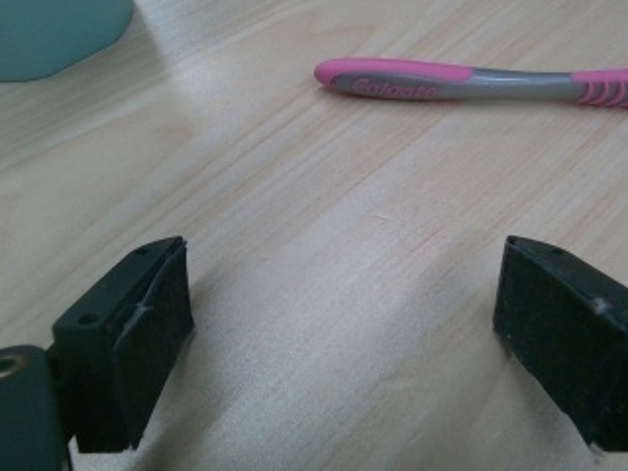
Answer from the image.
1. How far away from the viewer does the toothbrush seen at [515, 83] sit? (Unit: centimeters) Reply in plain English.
The photo places the toothbrush seen at [515, 83] at a depth of 13.6 cm.
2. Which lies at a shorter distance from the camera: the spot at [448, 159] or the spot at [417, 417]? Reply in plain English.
Out of the spot at [448, 159] and the spot at [417, 417], closest to the camera is the spot at [417, 417].
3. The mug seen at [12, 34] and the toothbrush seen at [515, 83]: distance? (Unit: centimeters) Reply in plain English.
A string stretched from the mug seen at [12, 34] to the toothbrush seen at [515, 83] would measure 15.6 cm.
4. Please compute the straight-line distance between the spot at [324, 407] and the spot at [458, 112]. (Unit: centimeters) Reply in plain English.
Measured point to point, the spot at [324, 407] and the spot at [458, 112] are 10.1 cm apart.
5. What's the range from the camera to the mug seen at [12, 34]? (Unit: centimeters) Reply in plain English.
From the viewpoint of this photo, the mug seen at [12, 34] is 12.5 cm away.
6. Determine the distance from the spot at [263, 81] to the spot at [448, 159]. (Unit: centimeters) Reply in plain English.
The distance separating the spot at [263, 81] and the spot at [448, 159] is roughly 6.7 cm.
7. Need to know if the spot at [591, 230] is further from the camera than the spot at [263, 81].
nope
